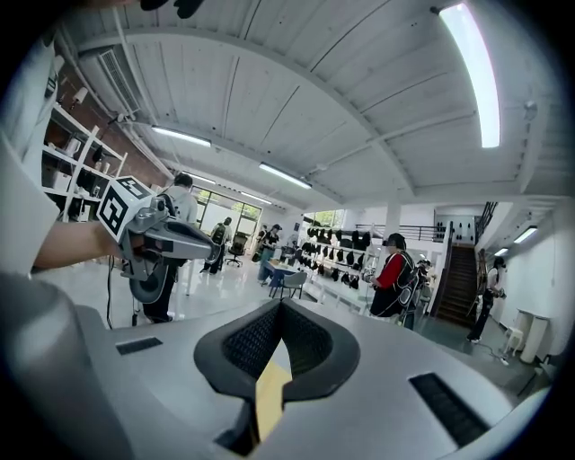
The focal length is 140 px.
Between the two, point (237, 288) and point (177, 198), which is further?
point (237, 288)

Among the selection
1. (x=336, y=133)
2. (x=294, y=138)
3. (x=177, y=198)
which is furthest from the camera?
(x=294, y=138)

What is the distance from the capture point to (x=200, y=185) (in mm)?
4536

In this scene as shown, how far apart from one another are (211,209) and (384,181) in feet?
17.329

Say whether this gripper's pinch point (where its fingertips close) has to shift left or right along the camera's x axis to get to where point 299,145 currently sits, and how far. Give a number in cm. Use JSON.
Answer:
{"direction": "right", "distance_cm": 26.0}

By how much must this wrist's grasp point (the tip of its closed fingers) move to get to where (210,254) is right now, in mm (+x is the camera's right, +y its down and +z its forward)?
(-109, -17, 91)

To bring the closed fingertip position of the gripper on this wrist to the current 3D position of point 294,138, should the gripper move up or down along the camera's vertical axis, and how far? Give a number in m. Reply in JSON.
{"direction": "up", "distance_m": 1.564}

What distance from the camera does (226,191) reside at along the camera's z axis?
4.779 metres

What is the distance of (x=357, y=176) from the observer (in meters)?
2.436

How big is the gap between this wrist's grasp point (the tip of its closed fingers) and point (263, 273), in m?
3.359

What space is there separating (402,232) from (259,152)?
8.003m

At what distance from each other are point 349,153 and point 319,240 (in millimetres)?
2122

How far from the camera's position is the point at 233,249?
4.507m

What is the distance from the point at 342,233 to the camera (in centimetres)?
285.6

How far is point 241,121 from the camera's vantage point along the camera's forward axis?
178.4 cm

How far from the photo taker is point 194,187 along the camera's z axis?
14.750 feet

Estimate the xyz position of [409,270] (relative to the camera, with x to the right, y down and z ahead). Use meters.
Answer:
(1.253, 0.395, 1.059)

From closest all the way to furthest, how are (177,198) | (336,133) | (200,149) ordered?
(177,198) → (336,133) → (200,149)

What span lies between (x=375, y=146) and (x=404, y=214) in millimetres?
7043

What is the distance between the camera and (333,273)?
8.877ft

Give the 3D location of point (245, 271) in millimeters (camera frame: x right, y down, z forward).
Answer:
(-1205, 1240, 4030)

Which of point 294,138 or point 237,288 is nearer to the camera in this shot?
point 294,138

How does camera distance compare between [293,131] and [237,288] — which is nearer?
[293,131]

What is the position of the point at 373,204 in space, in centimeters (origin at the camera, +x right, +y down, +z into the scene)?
(209.6, -64.8, 285.8)

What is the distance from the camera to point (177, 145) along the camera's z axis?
2.663m

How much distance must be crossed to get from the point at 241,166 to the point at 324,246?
2995 millimetres

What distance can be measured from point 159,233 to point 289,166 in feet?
10.061
